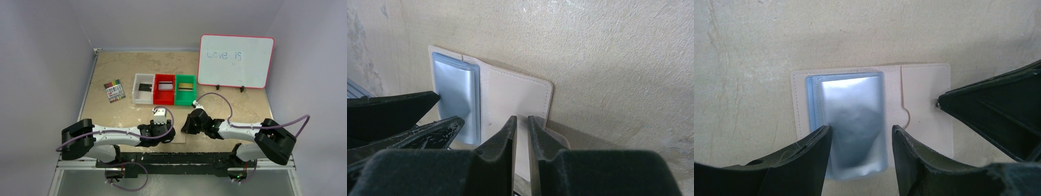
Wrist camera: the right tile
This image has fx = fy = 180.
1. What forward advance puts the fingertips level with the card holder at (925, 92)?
around 4.9 cm
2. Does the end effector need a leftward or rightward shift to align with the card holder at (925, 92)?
right
